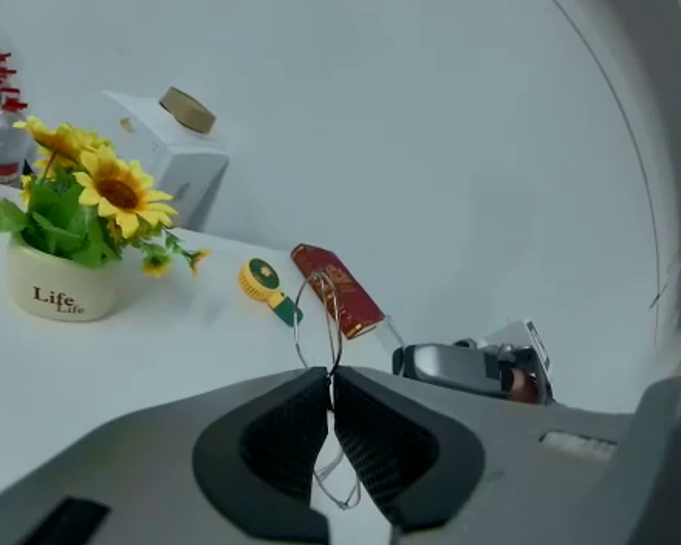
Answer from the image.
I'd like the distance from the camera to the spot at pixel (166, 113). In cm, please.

42.8 centimetres

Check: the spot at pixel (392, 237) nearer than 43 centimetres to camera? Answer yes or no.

no

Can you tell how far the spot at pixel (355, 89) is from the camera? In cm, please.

58.4 centimetres

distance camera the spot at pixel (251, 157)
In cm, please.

66.4 centimetres

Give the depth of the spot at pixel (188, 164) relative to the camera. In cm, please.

47.7 centimetres

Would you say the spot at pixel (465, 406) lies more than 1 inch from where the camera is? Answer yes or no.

yes

